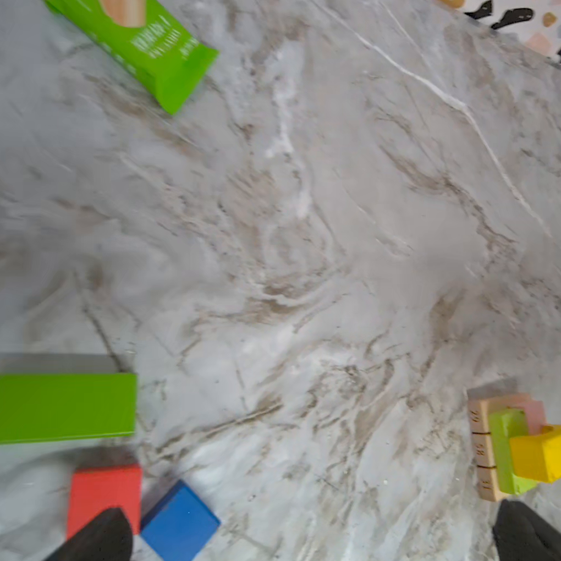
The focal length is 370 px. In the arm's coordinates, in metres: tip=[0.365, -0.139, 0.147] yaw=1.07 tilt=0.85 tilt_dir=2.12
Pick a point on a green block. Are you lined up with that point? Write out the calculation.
Green block: pixel (42, 407)
Where the gripper would land if it went straight down: (191, 468)
Gap right in the picture: about -0.073 m
Gap up in the picture: about 0.032 m
Picture right, in the arm's axes = (cos(yaw), sin(yaw)) = (cos(1.07), sin(1.07)) = (0.480, 0.877)
Picture up, in the arm's axes = (-sin(yaw), cos(yaw)) = (-0.877, 0.480)
Move = gap right * picture right + gap up * picture up = -0.073 * (0.480, 0.877) + 0.032 * (-0.877, 0.480) = (-0.063, -0.049) m
New position = tip + move = (0.365, -0.139) + (-0.063, -0.049) = (0.302, -0.188) m
Length of the move = sqrt((-0.063)^2 + (-0.049)^2) = 0.080 m
Lined up (within 0.02 m)? 0.080 >= 0.02, so no
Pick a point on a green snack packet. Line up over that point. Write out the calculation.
Green snack packet: pixel (104, 1)
Where the gripper would land if it went straight down: (191, 468)
Gap right in the picture: about -0.072 m
Gap up in the picture: about 0.248 m
Picture right, in the arm's axes = (cos(yaw), sin(yaw)) = (cos(1.07), sin(1.07)) = (0.480, 0.877)
Picture up, in the arm's axes = (-sin(yaw), cos(yaw)) = (-0.877, 0.480)
Move = gap right * picture right + gap up * picture up = -0.072 * (0.480, 0.877) + 0.248 * (-0.877, 0.480) = (-0.252, 0.056) m
New position = tip + move = (0.365, -0.139) + (-0.252, 0.056) = (0.113, -0.083) m
Length of the move = sqrt((-0.252)^2 + 0.056^2) = 0.258 m
Lined up before moving (within 0.02 m)? 0.258 >= 0.02, so no
